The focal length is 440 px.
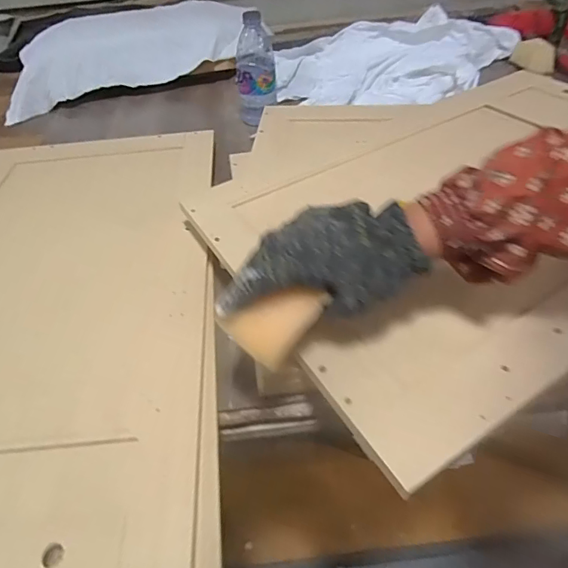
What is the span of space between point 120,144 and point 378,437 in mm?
617

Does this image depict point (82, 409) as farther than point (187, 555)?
Yes

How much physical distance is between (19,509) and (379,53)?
36.92 inches

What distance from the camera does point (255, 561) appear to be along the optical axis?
1068 millimetres

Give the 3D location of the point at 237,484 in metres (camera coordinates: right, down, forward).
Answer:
(-0.124, 0.499, 1.175)

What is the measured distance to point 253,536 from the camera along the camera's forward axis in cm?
110.7

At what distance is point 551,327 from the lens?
0.381 metres

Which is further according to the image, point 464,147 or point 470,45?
point 470,45

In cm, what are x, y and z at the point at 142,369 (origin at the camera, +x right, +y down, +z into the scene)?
(-13.7, 7.8, 42.0)

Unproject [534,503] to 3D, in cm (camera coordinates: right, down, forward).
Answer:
(58.1, 50.1, 113.6)

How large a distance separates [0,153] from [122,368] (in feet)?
1.735

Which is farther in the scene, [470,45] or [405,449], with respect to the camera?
[470,45]

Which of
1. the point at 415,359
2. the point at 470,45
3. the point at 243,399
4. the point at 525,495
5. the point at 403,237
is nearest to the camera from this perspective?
the point at 403,237

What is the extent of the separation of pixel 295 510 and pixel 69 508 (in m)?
0.926

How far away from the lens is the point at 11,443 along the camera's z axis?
1.225 feet

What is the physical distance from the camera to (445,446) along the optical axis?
321 mm

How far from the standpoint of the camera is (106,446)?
1.219 ft

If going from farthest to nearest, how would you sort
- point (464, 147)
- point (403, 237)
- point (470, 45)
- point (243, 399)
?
point (470, 45)
point (464, 147)
point (243, 399)
point (403, 237)

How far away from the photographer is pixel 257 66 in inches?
28.52

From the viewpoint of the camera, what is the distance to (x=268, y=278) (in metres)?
0.311

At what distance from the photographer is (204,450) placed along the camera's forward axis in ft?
1.227

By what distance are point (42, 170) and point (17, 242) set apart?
18.0 cm

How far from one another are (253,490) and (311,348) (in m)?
0.931
